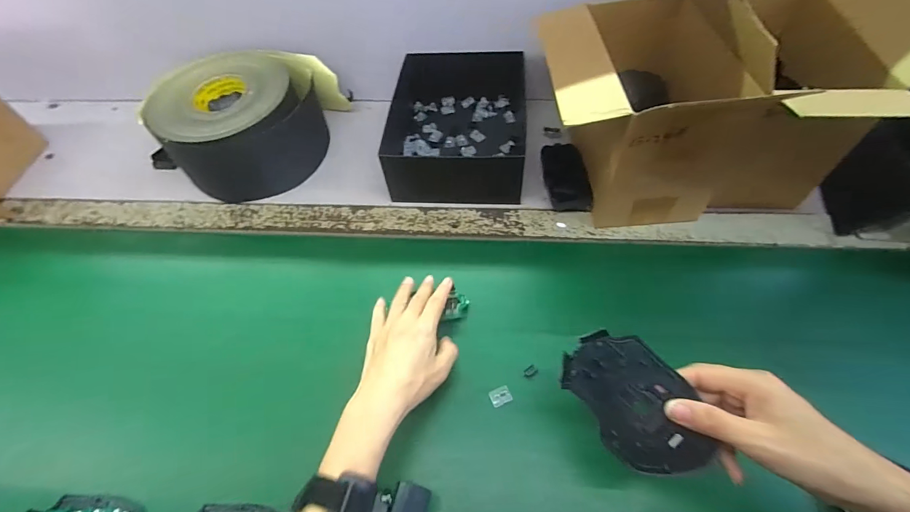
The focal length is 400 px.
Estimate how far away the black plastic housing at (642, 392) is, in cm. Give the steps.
Edge pixels: (580, 337), (708, 465)
True size ≈ 14.0 cm
Size in the image = sqrt((708 - 580)^2 + (465 - 337)^2) = 181 px
Distance from the camera = focal length * true size / size in the image = 400 * 14.0 / 181 = 30.9 cm
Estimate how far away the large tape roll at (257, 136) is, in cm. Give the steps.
Edge pixels: (140, 108), (351, 108)
True size ≈ 31.5 cm
Size in the image = 351 - 140 = 211 px
Distance from the camera = focal length * true size / size in the image = 400 * 31.5 / 211 = 59.7 cm
